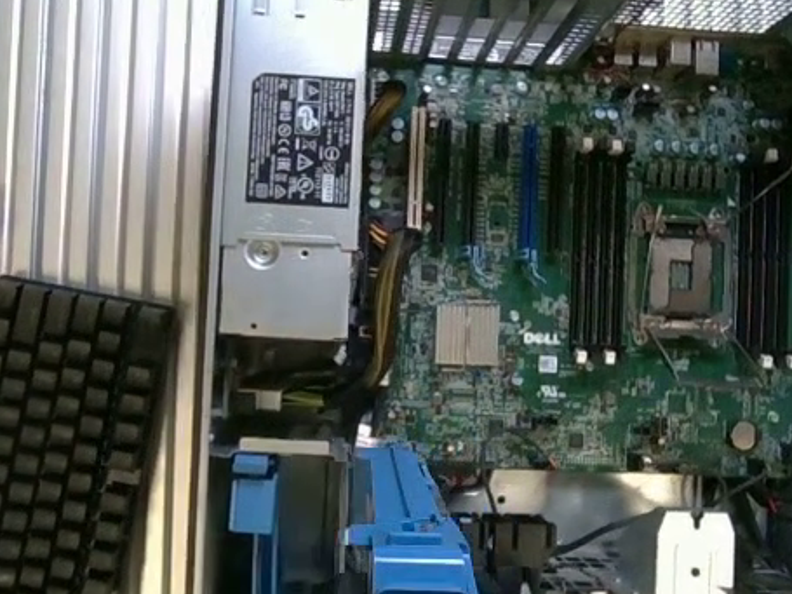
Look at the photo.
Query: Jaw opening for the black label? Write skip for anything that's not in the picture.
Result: Roughly 5.1 centimetres.
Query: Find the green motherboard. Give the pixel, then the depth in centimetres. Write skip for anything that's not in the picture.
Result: (590, 253), 49.4 centimetres
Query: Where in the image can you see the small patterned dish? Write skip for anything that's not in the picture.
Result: skip
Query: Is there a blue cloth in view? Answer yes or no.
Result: No.
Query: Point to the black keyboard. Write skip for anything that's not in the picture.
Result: (42, 495)
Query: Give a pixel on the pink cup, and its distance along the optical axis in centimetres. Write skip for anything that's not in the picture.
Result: skip
